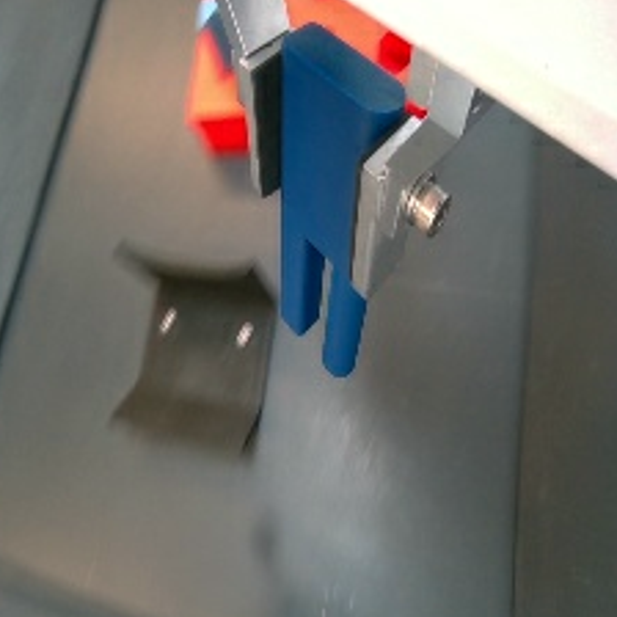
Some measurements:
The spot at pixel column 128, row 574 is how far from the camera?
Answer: 36.5 cm, roughly.
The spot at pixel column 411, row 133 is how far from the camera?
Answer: 10.5 cm, roughly.
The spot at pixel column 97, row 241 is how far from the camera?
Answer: 44.4 cm, roughly.
